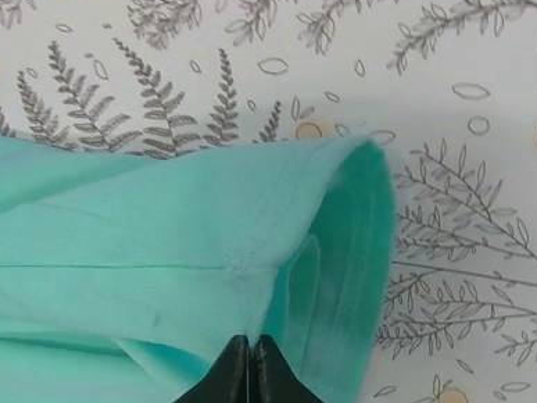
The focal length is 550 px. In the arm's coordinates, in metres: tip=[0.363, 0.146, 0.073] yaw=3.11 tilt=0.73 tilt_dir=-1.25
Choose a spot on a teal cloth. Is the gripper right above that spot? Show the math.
Teal cloth: pixel (10, 285)
Spot straight below the gripper: (285, 312)
Gap right in the image ≈ -0.111 m
Gap up in the image ≈ 0.002 m
Image right, in the arm's axes = (cos(yaw), sin(yaw)) = (cos(3.11), sin(3.11)) = (-1.000, 0.032)
Image up, in the arm's axes = (-sin(yaw), cos(yaw)) = (-0.032, -1.000)
Move = gap right × image right + gap up × image up = -0.111 × (-1.000, 0.032) + 0.002 × (-0.032, -1.000) = (0.111, -0.006) m
New position = tip + move = (0.363, 0.146) + (0.111, -0.006) = (0.474, 0.140) m
Length of the move = √(0.111² + (-0.006)²) = 0.111 m
Lined up (within 0.02 m)? 0.111 ≥ 0.02, so no
